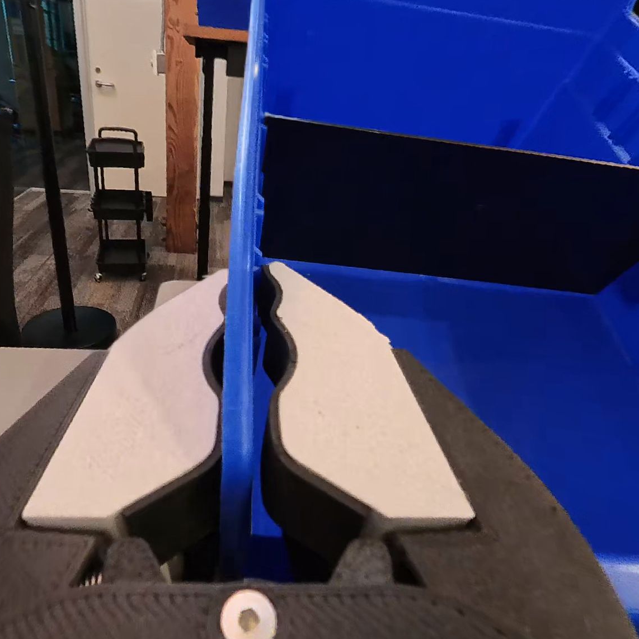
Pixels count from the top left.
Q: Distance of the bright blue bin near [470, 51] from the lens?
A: around 28.1 cm
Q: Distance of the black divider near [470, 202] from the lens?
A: around 20.5 cm
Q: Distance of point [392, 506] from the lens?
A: around 6.7 cm
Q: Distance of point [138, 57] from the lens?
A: around 336.5 cm
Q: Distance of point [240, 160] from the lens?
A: around 11.9 cm
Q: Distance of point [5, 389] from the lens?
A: around 55.6 cm
